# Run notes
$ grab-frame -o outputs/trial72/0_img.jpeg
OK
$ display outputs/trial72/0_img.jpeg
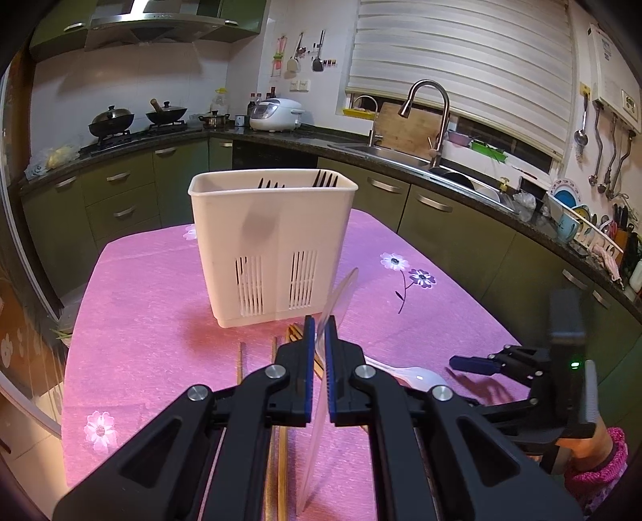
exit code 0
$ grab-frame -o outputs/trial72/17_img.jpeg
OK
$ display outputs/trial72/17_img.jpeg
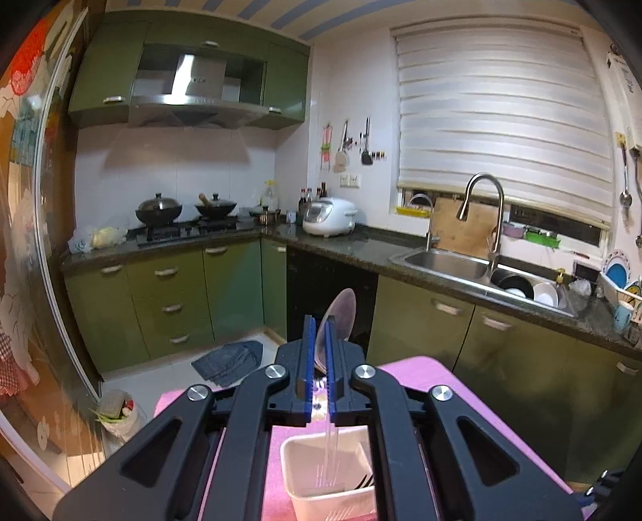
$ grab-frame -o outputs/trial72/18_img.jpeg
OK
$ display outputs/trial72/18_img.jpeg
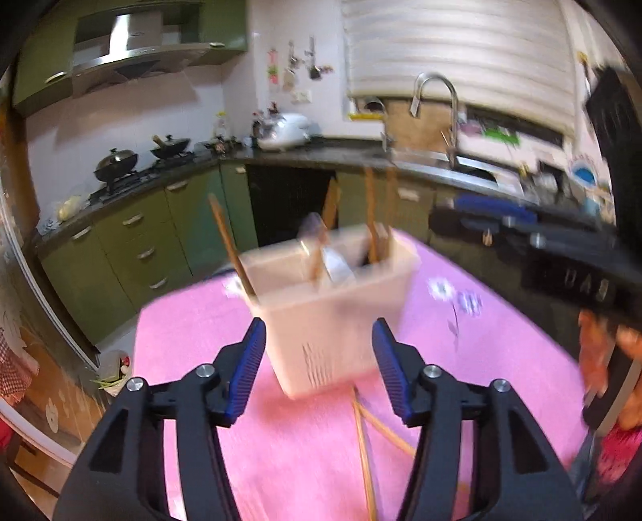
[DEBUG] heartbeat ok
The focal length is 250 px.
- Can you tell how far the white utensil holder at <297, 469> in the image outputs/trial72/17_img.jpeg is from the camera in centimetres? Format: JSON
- {"estimate_cm": 16.4}
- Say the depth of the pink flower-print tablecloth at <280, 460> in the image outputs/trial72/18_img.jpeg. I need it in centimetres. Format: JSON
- {"estimate_cm": 18.8}
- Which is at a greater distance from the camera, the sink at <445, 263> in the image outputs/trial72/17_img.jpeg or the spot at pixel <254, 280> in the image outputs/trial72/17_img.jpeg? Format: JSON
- {"estimate": "spot at pixel <254, 280> in the image outputs/trial72/17_img.jpeg"}
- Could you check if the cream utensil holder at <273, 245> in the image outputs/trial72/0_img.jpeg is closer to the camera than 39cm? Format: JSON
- {"estimate": true}
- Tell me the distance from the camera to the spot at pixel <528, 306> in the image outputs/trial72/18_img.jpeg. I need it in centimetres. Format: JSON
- {"estimate_cm": 67.6}
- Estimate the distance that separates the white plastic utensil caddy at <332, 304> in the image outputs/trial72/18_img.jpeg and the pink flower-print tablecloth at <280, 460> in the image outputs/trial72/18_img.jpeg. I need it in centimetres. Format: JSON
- {"estimate_cm": 17.5}
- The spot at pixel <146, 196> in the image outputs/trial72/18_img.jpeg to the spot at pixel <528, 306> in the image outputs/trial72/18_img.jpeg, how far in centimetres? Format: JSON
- {"estimate_cm": 188.1}
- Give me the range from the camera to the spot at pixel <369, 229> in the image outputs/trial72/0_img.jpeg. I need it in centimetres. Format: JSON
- {"estimate_cm": 51.6}
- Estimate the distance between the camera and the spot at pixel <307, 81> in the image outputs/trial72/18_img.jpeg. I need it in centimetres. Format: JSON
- {"estimate_cm": 134.8}
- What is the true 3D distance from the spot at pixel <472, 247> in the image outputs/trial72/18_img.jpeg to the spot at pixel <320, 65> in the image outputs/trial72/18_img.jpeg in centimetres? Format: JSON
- {"estimate_cm": 143.4}
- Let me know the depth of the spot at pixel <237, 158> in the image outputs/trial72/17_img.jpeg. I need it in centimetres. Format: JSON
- {"estimate_cm": 187.3}
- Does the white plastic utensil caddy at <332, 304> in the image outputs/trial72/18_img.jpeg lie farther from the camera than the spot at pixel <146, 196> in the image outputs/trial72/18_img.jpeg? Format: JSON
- {"estimate": false}
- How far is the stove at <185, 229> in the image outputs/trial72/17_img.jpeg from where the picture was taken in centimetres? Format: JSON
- {"estimate_cm": 144.5}
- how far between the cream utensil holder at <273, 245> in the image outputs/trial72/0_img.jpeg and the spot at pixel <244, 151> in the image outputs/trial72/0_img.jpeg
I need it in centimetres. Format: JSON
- {"estimate_cm": 122.2}
